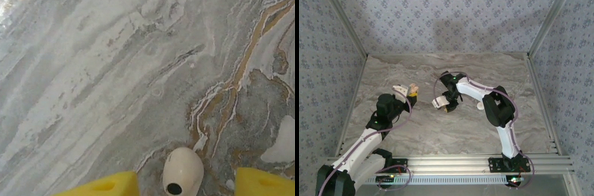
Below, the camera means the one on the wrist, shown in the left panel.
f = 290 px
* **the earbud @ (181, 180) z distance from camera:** 10 cm
